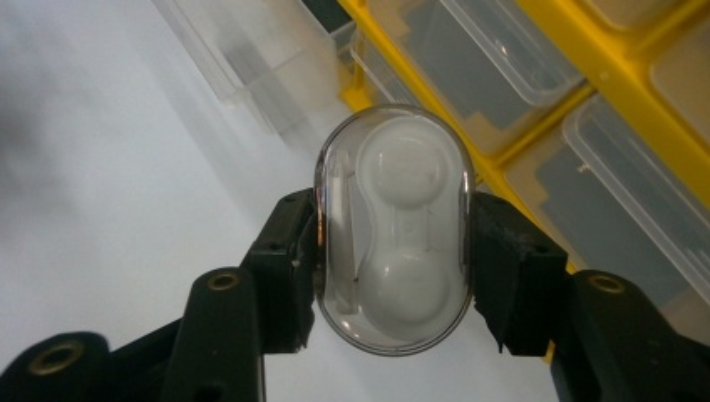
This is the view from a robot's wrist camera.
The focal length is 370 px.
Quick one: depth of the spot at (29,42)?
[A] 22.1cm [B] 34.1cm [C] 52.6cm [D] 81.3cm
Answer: B
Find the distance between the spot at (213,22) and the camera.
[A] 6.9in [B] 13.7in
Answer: B
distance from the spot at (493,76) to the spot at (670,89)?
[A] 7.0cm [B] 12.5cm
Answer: A
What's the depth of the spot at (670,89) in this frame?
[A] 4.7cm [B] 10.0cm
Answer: B
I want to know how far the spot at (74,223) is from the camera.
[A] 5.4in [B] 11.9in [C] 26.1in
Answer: B
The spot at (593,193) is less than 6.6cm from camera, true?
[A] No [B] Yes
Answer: A
